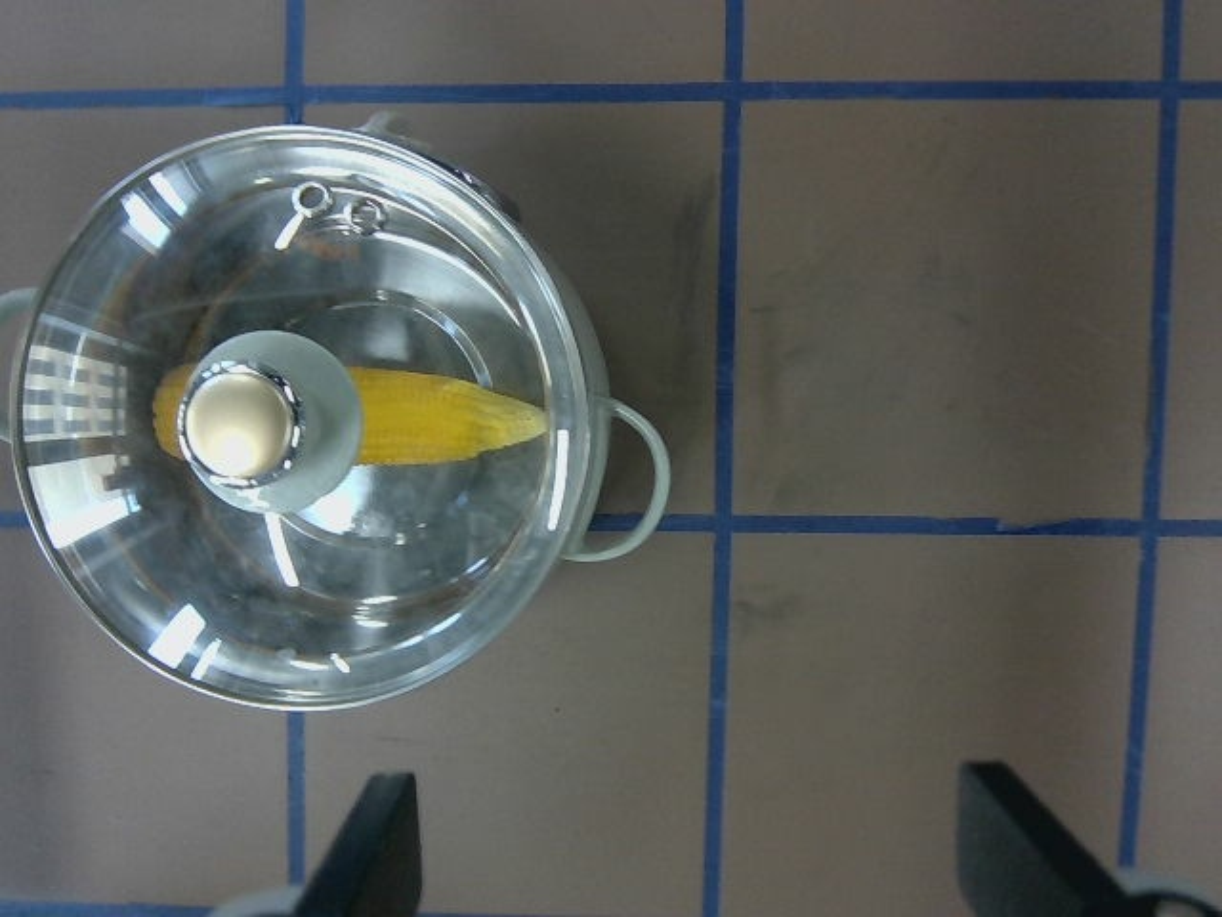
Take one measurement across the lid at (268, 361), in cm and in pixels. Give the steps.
Real size ≈ 25.7 cm
Edge pixels: (140, 169), (465, 657)
Size in pixels = √((465 − 140)² + (657 − 169)²) = 586 px
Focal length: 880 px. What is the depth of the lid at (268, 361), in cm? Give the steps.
Depth = focal length × real size ÷ size in pixels = 880 × 25.7 ÷ 586 = 38.6 cm
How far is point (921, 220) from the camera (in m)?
0.498
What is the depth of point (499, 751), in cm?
52.3
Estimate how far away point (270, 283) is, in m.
0.431
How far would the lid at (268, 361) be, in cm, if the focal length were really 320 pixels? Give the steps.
Depth = focal length × real size ÷ size in pixels = 320 × 25.7 ÷ 586 = 14.0 cm
